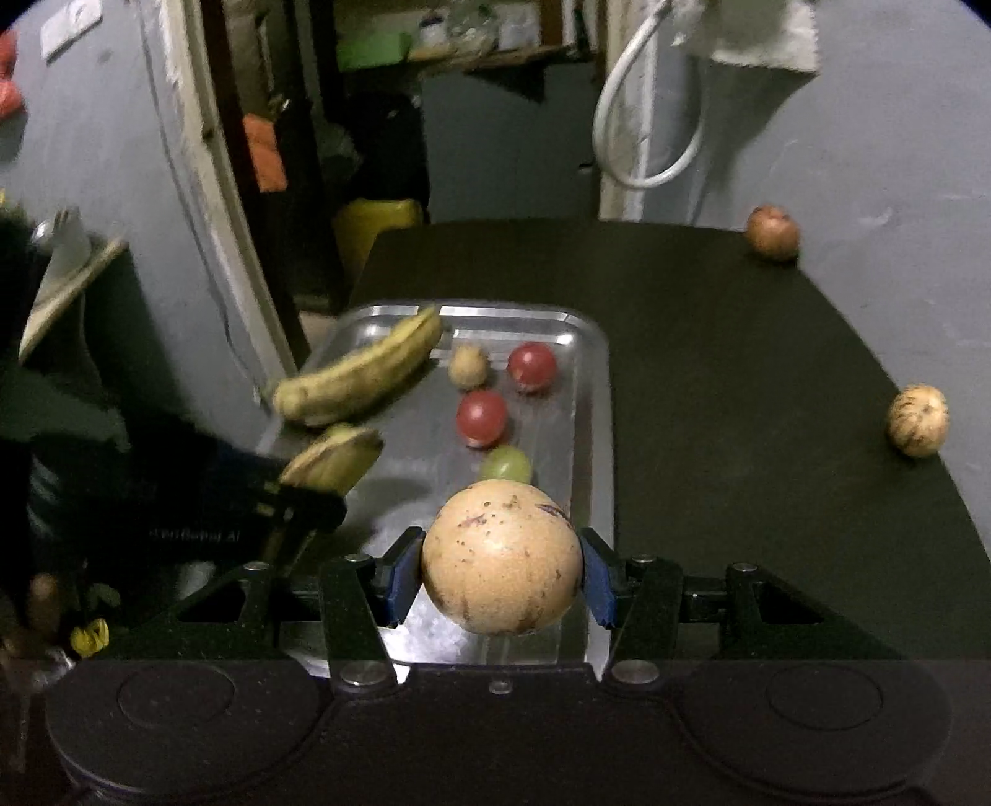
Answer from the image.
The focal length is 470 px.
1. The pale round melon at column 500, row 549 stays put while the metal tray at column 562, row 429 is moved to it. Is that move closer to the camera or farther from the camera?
Closer.
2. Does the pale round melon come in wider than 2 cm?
Yep.
